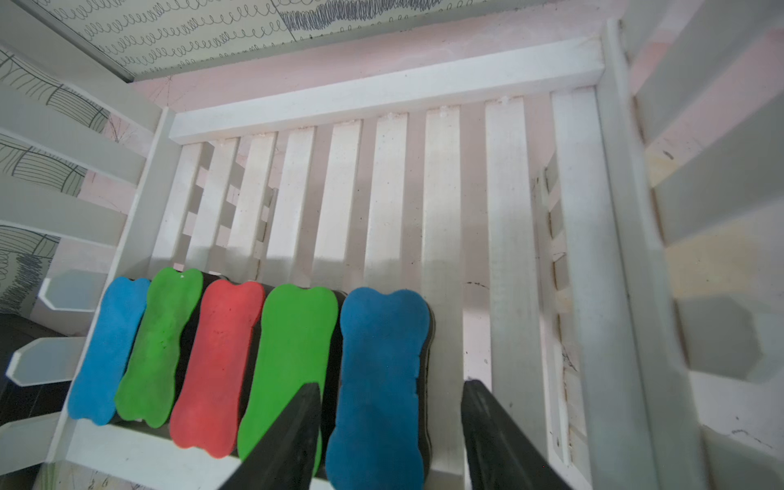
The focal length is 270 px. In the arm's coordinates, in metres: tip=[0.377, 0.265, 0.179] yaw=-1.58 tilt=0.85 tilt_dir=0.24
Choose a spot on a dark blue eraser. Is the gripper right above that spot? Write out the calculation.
Dark blue eraser: at (382, 339)
Where the gripper would land: (396, 392)
Gap right in the picture ≈ -0.005 m
Gap up in the picture ≈ 0.017 m
Picture right, in the arm's axes = (cos(yaw), sin(yaw)) = (cos(-1.58), sin(-1.58)) = (-0.009, -1.000)
Picture up, in the arm's axes = (-sin(yaw), cos(yaw)) = (1.000, -0.009)
Move = gap right * picture right + gap up * picture up = -0.005 * (-0.009, -1.000) + 0.017 * (1.000, -0.009) = (0.017, 0.005) m
New position = tip + move = (0.377, 0.265) + (0.017, 0.005) = (0.394, 0.270) m
Distance to move = sqrt(0.017^2 + 0.005^2) = 0.018 m
Lined up (within 0.02 m)? 0.018 < 0.02, so yes
